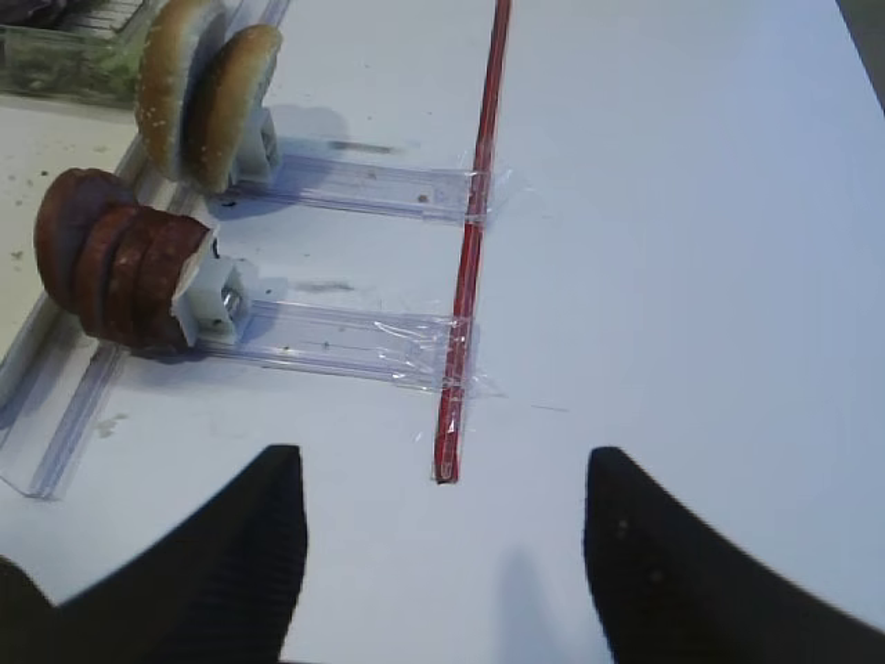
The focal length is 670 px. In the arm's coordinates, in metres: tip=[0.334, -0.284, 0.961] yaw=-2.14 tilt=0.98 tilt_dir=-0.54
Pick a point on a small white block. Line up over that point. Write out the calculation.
Small white block: pixel (215, 296)
Going straight down, the gripper lands at: (455, 650)
Offset right in the image ≈ -0.104 m
Offset up in the image ≈ 0.133 m
Image right, in the arm's axes = (cos(yaw), sin(yaw)) = (cos(-2.14), sin(-2.14)) = (-0.539, -0.842)
Image up, in the arm's axes = (-sin(yaw), cos(yaw)) = (0.842, -0.539)
Move = offset right × image right + offset up × image up = -0.104 × (-0.539, -0.842) + 0.133 × (0.842, -0.539) = (0.168, 0.016) m
Goal = tip + move = (0.334, -0.284) + (0.168, 0.016) = (0.502, -0.268) m
Length of the move = √(0.168² + 0.016²) = 0.169 m
Lined up to begin with (within 0.02 m)? 0.169 ≥ 0.02, so no
